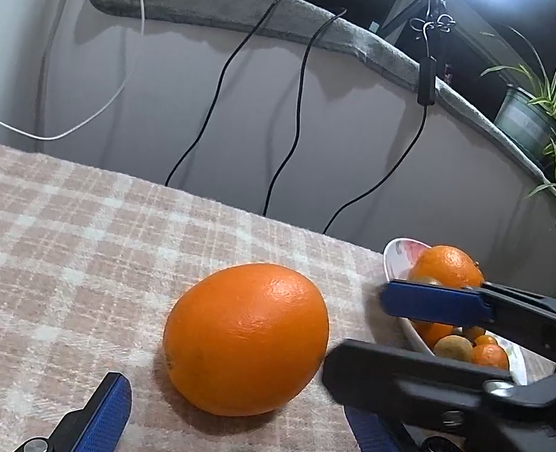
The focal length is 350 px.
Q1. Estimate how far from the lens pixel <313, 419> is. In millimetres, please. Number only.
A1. 155

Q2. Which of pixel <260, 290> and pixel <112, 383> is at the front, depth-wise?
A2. pixel <112, 383>

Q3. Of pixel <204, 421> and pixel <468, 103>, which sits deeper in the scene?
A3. pixel <468, 103>

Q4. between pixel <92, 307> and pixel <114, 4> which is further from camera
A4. pixel <114, 4>

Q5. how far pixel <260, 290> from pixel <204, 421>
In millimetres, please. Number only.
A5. 65

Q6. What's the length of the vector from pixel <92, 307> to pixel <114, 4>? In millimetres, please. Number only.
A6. 337

